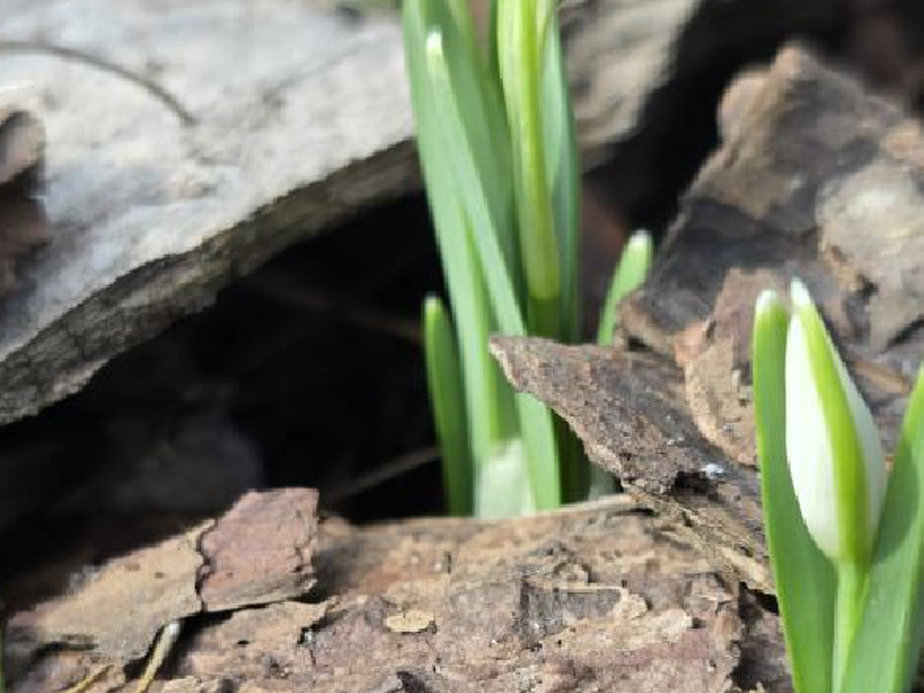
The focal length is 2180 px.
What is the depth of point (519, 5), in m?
0.177
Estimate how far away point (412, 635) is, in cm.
17.2
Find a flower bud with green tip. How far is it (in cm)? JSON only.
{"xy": [830, 440], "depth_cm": 14.3}
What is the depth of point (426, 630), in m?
0.173
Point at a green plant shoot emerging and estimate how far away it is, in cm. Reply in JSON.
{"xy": [841, 610], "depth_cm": 15.3}
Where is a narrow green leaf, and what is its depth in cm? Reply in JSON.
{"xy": [883, 645], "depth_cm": 15.2}
